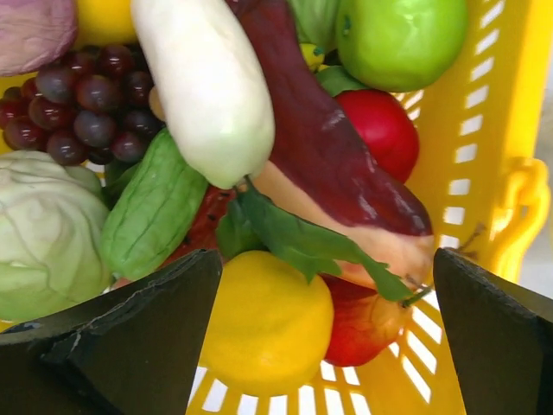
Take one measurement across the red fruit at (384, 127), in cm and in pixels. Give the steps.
Real size ≈ 6.4 cm
Edges: (360, 90), (412, 169)
Apparent size = √((412 − 360)² + (169 − 90)²) = 95 px
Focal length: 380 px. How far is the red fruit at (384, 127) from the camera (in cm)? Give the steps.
Distance from the camera = focal length × real size ÷ apparent size = 380 × 6.4 ÷ 95 = 25.6 cm
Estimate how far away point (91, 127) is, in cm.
20.5
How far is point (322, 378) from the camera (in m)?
0.233
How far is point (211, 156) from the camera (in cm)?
18.1
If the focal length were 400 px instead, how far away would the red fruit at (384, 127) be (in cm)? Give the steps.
Distance from the camera = focal length × real size ÷ apparent size = 400 × 6.4 ÷ 95 = 26.9 cm
